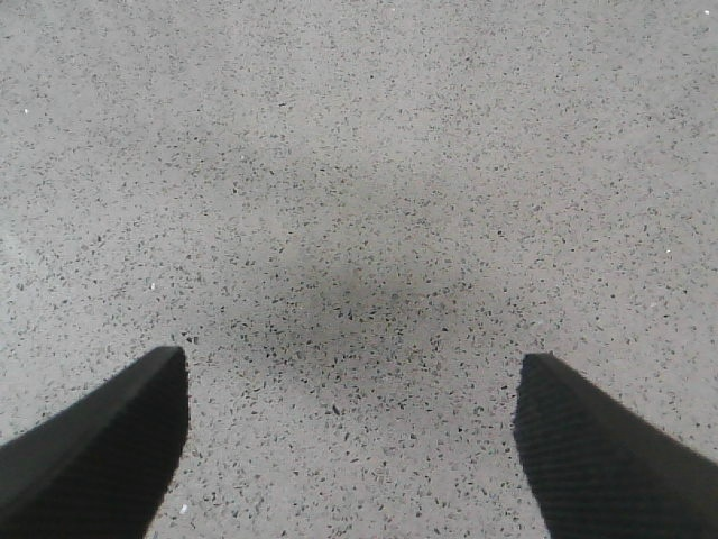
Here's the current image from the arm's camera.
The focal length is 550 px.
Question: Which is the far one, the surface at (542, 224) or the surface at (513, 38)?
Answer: The surface at (513, 38)

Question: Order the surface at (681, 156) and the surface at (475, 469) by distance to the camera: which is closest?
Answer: The surface at (475, 469)

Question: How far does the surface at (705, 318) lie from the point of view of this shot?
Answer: 30.3 cm

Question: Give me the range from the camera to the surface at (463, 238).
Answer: 32.1 cm

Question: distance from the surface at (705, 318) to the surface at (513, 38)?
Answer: 21.9 cm

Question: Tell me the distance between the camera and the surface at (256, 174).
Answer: 33.7 cm

